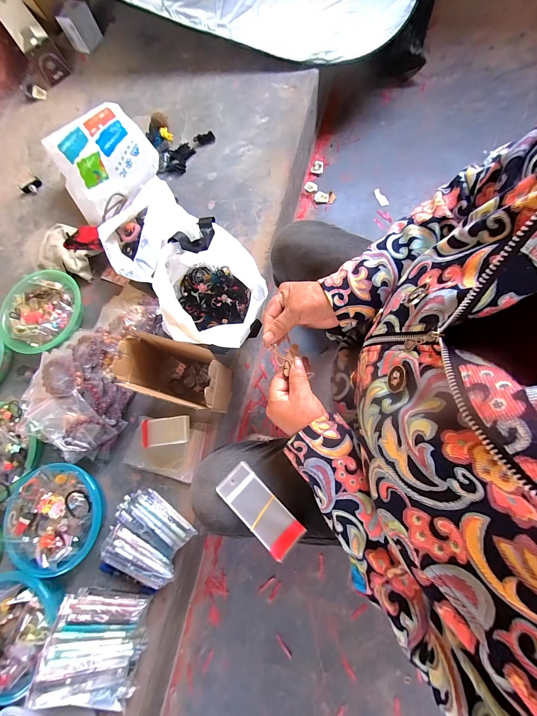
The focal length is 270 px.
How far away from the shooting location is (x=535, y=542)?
143 mm

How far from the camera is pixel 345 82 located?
992 millimetres

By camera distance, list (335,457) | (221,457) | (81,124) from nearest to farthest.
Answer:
(335,457), (221,457), (81,124)

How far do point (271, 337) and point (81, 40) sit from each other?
160.8 cm

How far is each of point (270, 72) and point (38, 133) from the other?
891mm

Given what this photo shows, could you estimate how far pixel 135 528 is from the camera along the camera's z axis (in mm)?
602

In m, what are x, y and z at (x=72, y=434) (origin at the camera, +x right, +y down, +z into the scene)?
(-0.452, 0.176, 0.632)

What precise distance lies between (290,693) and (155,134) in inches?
65.23

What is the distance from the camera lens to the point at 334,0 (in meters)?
0.936

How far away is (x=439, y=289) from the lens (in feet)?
0.718

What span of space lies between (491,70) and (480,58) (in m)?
0.070

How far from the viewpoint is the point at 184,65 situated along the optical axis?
1026 mm

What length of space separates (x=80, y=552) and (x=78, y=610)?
0.320ft

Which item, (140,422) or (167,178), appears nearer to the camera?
(140,422)

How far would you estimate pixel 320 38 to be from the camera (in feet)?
3.001

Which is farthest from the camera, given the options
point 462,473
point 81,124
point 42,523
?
point 81,124

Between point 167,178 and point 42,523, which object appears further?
point 167,178

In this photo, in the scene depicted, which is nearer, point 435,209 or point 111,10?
point 435,209

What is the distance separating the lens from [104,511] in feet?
2.186

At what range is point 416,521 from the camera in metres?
0.199

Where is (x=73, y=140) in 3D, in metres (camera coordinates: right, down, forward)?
(-0.563, -0.629, 0.794)

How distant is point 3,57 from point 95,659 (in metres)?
1.941

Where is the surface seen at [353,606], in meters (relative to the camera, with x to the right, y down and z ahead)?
(0.221, 0.643, 0.709)
